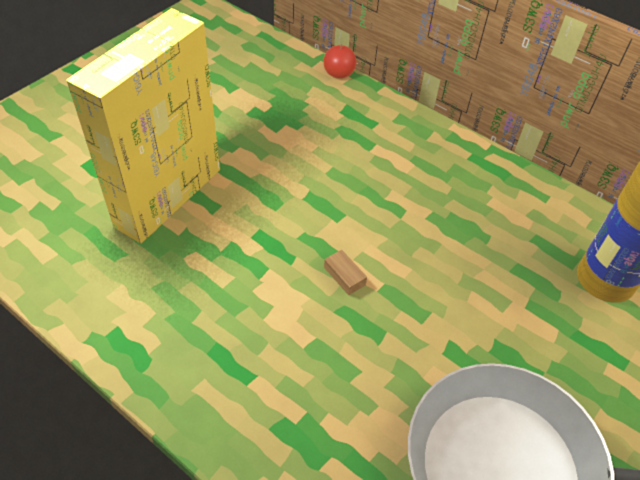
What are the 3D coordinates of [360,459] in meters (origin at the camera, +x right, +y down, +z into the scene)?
(0.050, 0.269, 0.806)

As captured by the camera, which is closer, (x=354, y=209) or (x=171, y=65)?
(x=171, y=65)

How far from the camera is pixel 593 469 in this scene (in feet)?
2.574

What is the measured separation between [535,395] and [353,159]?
494 millimetres

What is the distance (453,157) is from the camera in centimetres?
114.3

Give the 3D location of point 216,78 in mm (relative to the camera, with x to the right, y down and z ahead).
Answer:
(-197, -307, 1250)

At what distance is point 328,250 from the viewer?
3.297ft

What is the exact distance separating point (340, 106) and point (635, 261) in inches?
22.72

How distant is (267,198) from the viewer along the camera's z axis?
1066 mm

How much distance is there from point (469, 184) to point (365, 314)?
1.051 ft

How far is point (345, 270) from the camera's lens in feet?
3.139

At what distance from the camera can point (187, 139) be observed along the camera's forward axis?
0.975m

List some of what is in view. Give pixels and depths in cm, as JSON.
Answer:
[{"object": "box", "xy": [149, 122], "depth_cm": 87.9}]

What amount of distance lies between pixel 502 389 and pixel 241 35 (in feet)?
2.869

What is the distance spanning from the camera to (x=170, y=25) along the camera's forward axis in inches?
34.37

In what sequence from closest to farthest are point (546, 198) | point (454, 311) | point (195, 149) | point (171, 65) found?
1. point (171, 65)
2. point (454, 311)
3. point (195, 149)
4. point (546, 198)

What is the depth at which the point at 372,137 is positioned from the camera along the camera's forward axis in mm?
1166

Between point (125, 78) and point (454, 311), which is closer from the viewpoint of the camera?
point (125, 78)
